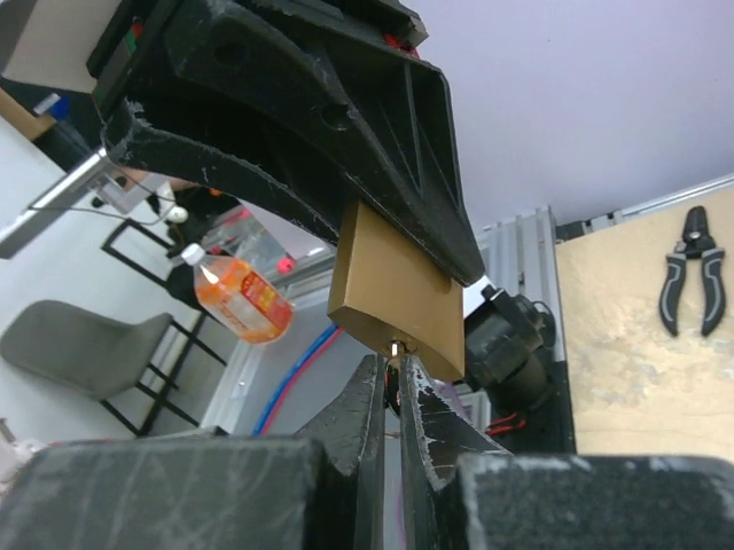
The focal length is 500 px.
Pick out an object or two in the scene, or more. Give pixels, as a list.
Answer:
- key [397, 347]

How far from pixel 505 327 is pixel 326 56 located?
1.061ft

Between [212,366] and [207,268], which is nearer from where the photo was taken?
[207,268]

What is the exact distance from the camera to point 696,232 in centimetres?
51.0

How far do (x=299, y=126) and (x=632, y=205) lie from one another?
2.089 feet

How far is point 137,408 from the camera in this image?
8.459 ft

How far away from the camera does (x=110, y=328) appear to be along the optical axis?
2.487 m

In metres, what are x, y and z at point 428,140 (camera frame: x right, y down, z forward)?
(0.023, -0.050, 0.184)

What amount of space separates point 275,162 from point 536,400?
406 mm

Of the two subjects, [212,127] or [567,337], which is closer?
[212,127]

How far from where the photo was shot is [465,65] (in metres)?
0.584

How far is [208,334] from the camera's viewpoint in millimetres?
2951

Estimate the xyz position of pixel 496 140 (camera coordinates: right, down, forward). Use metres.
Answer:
(0.168, -0.175, 0.640)

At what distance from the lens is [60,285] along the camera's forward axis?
243.7cm

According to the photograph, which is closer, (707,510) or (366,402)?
(707,510)

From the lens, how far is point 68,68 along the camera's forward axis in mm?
142

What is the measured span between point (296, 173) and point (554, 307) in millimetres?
472

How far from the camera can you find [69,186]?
0.928 meters
